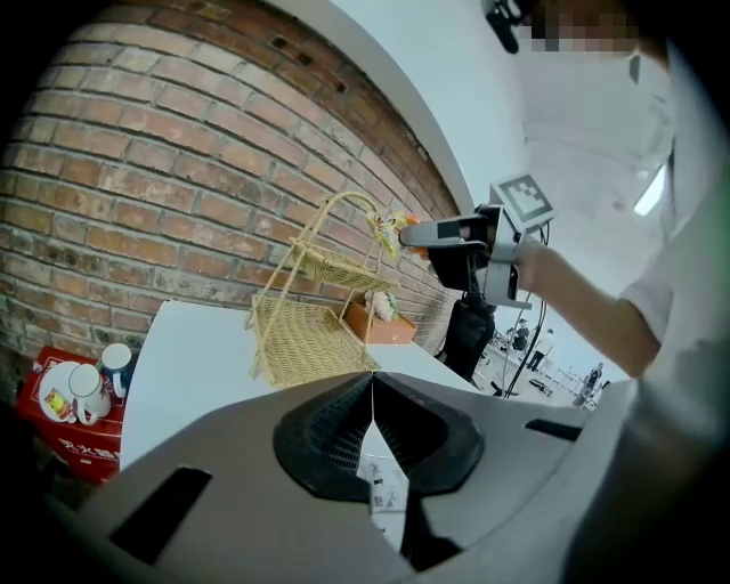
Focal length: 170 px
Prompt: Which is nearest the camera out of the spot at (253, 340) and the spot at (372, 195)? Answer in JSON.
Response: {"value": "spot at (253, 340)"}

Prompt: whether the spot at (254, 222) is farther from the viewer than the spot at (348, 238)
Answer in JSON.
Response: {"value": false}

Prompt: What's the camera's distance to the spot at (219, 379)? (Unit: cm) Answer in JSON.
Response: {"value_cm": 19.1}

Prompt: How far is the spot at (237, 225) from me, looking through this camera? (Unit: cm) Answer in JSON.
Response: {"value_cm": 30.3}

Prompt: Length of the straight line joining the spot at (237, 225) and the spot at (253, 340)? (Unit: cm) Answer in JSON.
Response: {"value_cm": 24.6}

